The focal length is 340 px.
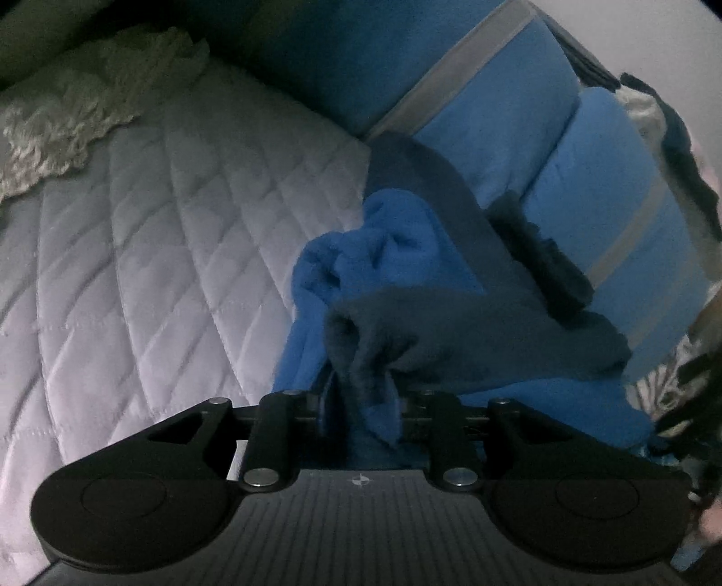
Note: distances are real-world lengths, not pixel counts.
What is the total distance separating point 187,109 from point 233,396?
0.244 m

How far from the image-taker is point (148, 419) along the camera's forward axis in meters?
0.110

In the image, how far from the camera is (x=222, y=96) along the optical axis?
0.868 feet

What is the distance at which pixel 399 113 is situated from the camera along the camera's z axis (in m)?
0.339

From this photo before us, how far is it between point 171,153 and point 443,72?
0.297 metres

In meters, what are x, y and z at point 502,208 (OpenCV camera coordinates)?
(0.170, -0.117, 0.367)

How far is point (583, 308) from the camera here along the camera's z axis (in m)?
0.386

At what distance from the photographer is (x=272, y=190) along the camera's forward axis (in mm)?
235

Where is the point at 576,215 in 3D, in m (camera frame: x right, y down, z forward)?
(0.317, -0.133, 0.410)

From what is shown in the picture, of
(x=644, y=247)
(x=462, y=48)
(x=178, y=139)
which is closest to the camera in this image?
(x=178, y=139)

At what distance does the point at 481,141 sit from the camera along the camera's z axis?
0.354 meters

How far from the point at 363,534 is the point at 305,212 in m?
0.229

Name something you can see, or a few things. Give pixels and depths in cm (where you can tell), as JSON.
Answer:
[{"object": "quilted bed cover", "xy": [149, 235], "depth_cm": 15.4}, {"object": "lace-edged pillow", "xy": [67, 112]}, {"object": "blue roll", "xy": [518, 135], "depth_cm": 35.0}, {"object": "blue fleece garment", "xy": [342, 266], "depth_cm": 17.6}]

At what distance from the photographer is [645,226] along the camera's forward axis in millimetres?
399

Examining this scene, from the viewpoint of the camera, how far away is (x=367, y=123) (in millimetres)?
353

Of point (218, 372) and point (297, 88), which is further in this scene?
point (297, 88)

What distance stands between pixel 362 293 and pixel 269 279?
5.8 cm

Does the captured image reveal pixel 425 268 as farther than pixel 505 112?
No
